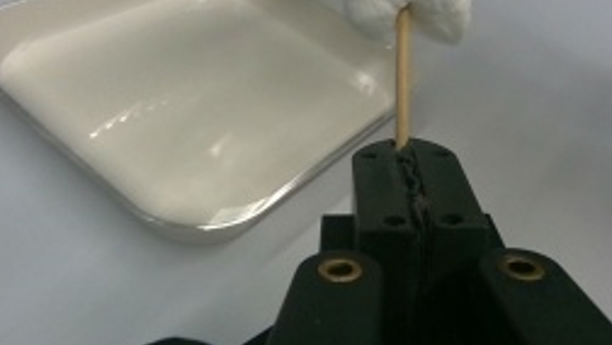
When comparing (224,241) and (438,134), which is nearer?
(224,241)

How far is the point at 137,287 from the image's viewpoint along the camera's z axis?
0.174m

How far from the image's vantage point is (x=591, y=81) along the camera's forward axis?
30.2cm

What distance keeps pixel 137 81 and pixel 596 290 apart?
21.1cm

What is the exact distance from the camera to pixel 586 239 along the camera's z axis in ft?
0.707

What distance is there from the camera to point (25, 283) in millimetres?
170

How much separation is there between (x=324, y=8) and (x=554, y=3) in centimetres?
19.6

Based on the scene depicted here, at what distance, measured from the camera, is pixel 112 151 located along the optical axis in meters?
0.209

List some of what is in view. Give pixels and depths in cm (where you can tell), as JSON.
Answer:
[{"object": "square dish", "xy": [188, 95], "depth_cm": 23.7}, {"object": "pale wooden skewer", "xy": [399, 81]}]

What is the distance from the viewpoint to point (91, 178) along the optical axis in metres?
0.200

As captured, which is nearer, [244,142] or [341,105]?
[244,142]

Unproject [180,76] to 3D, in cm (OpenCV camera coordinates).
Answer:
(-5.6, -4.4, 24.5)

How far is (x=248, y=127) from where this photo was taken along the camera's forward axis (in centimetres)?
23.0

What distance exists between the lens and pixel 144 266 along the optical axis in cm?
17.9

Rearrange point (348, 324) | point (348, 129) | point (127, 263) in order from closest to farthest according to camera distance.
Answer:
point (348, 324) < point (127, 263) < point (348, 129)

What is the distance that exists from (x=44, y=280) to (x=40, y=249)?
0.013 metres

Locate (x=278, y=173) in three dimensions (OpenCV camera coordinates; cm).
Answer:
(-1.1, 0.0, 21.4)

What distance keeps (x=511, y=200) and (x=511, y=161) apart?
0.083 ft
